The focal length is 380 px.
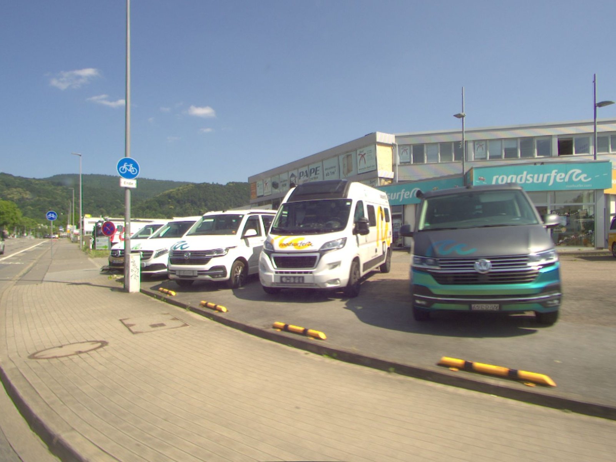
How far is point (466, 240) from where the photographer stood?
16.6 ft

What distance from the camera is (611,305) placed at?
5772 millimetres

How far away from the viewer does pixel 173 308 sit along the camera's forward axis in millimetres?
7514

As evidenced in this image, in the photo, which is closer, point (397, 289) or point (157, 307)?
point (157, 307)

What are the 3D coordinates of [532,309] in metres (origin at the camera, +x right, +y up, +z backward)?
(2.63, -0.89, -4.47)

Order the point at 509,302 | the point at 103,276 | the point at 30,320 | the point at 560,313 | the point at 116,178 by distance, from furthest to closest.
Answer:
the point at 103,276
the point at 116,178
the point at 30,320
the point at 560,313
the point at 509,302

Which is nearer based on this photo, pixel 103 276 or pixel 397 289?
pixel 397 289

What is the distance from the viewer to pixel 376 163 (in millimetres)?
37639

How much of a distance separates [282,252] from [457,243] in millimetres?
3508

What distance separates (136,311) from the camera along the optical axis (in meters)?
7.42

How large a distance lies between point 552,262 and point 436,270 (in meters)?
1.33

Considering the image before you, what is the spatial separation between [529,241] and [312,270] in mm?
3688

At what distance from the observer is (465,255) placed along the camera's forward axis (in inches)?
192

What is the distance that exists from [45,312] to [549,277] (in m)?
8.77

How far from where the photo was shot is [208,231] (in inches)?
382

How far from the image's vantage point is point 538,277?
14.7 ft

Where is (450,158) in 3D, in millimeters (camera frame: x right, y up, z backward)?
(14098, 6948, -37810)

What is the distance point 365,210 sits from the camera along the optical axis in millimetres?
8860

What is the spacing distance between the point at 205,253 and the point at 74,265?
13.7 meters

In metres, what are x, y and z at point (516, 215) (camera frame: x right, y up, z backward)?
(3.51, 0.25, -6.41)

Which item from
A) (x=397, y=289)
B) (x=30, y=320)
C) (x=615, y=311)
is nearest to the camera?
(x=615, y=311)

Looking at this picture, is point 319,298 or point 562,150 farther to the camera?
point 562,150

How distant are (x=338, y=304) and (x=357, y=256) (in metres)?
1.24
